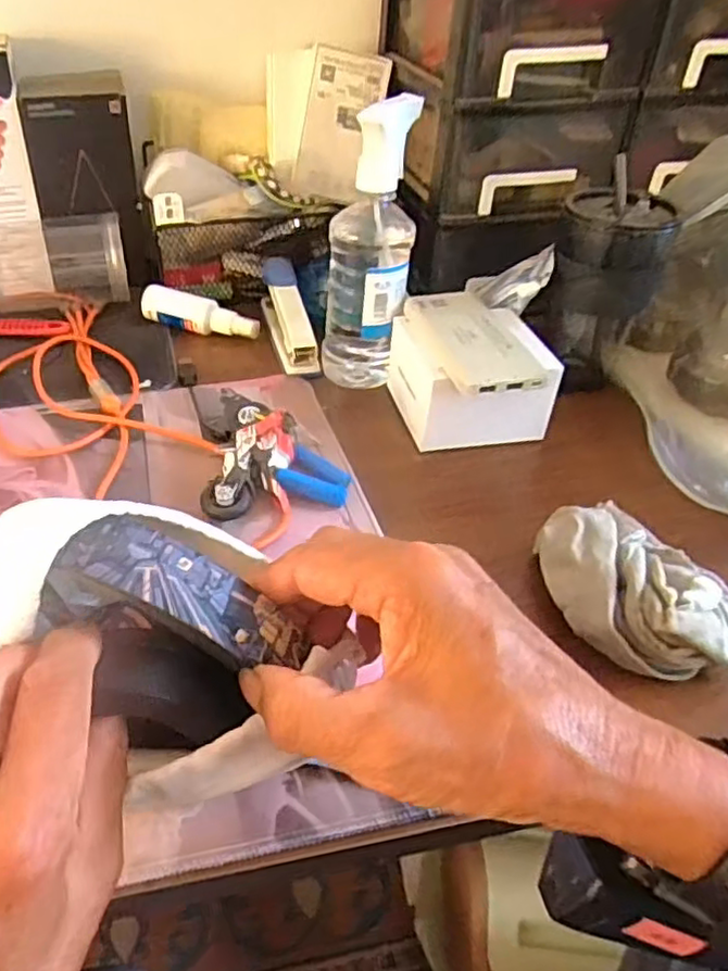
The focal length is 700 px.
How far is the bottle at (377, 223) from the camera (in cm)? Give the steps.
Edges: (383, 99), (364, 389)
Actual span ≈ 24.5 cm
Span in the image = √((383 − 364)² + (389 − 99)²) = 291 px
Depth = focal length × actual span ÷ span in the image = 700 × 24.5 ÷ 291 = 58.9 cm
